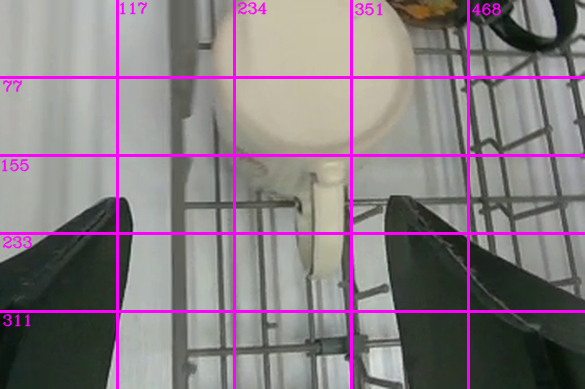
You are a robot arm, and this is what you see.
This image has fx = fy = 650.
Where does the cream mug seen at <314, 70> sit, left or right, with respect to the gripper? right
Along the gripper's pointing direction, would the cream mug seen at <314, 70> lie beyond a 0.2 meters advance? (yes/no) No
